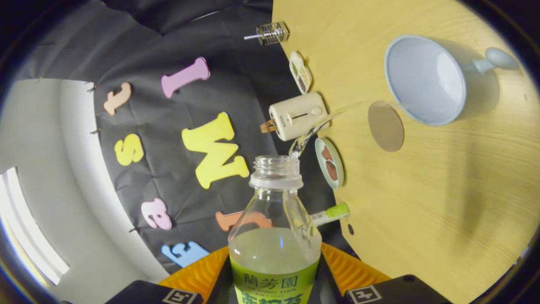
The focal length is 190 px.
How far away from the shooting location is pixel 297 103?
515mm

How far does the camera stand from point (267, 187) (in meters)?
0.103

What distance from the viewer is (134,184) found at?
3.276 ft

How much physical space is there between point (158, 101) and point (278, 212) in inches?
42.21

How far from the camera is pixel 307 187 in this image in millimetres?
866

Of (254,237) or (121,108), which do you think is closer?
(254,237)

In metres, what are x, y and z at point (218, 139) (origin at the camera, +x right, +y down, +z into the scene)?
(-0.248, -0.074, 0.892)

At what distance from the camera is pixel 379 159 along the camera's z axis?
393mm

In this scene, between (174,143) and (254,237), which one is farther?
(174,143)

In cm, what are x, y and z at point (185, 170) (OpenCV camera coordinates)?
(-45.5, 10.4, 94.0)

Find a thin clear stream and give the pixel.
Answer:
[312, 132]

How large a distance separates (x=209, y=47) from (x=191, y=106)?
37.9 cm

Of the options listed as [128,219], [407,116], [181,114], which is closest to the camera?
[407,116]

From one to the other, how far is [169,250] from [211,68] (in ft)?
4.523

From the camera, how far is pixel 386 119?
1.016 ft

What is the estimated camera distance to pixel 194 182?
0.945 meters

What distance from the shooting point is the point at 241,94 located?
0.835m

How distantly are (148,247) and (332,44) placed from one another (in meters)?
1.769
